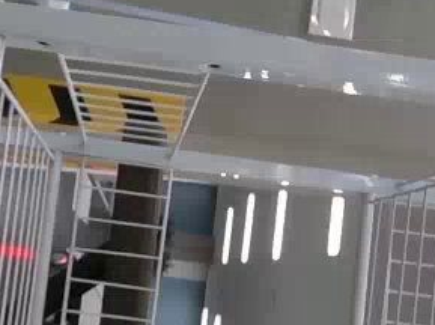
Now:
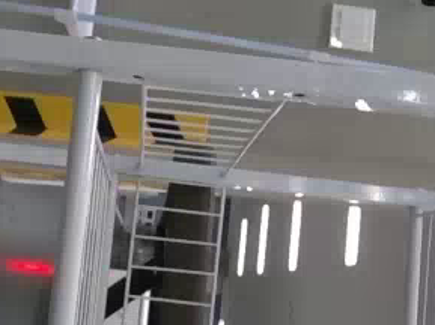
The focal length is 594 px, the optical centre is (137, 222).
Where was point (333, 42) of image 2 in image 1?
[312, 30]
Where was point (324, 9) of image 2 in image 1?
out of view
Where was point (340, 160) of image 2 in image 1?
[318, 148]
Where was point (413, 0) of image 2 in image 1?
out of view
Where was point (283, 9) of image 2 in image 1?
out of view
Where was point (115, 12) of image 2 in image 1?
out of view
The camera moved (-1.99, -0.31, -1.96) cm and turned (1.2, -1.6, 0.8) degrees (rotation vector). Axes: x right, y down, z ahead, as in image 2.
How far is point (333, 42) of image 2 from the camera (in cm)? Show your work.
Same point in image 1: (312, 30)
Lens distortion: small
With the camera's turn undone = (312, 30) rotated by (-1.2, 1.6, -0.8) degrees = (326, 40)
Disparity in x = 326 − 333 = -7 px, too small to triangulate
Depth by eye ≈ 156.9 cm
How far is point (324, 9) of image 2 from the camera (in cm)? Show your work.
Same point in image 1: out of view, so can't triangulate
Depth by eye ≈ 158.6 cm
